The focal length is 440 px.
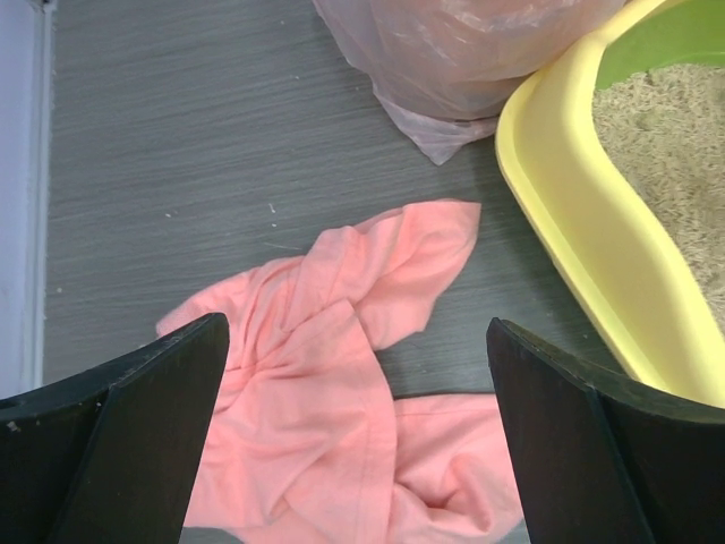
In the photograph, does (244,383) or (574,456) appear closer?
(574,456)

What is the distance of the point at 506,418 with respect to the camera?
129 mm

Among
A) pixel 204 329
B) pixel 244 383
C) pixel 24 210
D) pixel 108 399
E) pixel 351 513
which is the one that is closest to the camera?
pixel 108 399

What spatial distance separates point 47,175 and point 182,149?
0.157m

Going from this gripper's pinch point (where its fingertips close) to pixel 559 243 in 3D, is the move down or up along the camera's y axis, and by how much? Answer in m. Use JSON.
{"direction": "up", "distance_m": 0.039}

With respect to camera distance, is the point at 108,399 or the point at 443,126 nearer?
the point at 108,399

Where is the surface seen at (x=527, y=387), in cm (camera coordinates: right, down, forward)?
(4.2, 2.9, 11.4)

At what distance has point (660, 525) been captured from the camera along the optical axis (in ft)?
0.223

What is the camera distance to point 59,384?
0.085 m

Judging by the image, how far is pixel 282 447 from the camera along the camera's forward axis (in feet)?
1.113

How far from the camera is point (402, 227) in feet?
1.261

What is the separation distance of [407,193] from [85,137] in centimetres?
35.8

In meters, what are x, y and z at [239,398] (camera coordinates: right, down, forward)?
(-0.098, 0.098, 0.351)

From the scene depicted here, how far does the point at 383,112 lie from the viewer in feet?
1.444

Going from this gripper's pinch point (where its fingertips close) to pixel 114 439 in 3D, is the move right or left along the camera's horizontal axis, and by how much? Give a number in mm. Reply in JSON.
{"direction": "left", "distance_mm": 43}

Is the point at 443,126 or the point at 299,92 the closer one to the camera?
the point at 443,126

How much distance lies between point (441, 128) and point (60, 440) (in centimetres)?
38.9

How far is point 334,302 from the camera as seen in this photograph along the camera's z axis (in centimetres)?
36.2

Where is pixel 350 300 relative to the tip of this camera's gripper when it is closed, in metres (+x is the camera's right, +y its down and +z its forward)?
(-0.008, 0.005, 0.213)

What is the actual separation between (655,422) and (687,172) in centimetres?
40.9

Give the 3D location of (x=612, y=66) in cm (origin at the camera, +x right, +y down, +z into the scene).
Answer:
(21.1, -17.6, 37.2)

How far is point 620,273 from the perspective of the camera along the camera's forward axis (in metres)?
0.273

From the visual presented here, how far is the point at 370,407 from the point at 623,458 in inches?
11.46

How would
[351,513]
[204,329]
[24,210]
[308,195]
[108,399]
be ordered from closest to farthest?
[108,399], [204,329], [351,513], [308,195], [24,210]

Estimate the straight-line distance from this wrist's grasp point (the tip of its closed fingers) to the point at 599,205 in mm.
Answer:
193

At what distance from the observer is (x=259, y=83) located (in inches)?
18.37

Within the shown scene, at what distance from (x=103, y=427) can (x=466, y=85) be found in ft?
1.072
